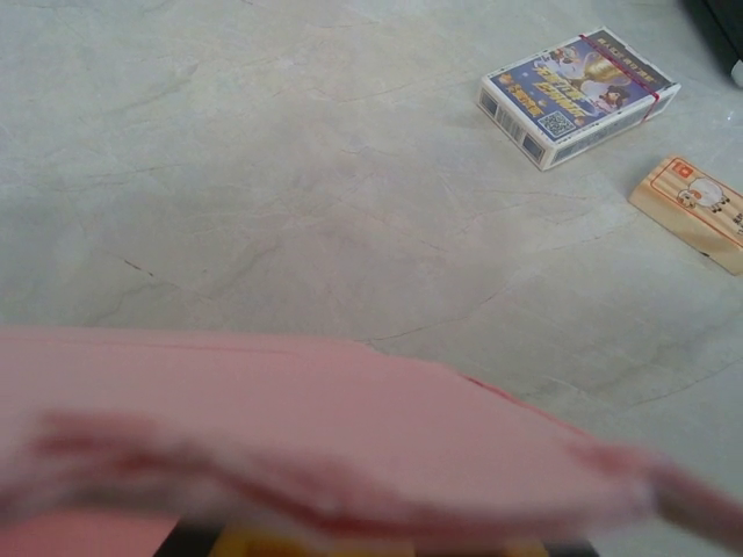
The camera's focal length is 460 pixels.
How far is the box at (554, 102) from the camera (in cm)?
25.9
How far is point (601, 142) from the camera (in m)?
0.244
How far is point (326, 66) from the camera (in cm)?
27.5
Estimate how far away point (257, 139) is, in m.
0.249
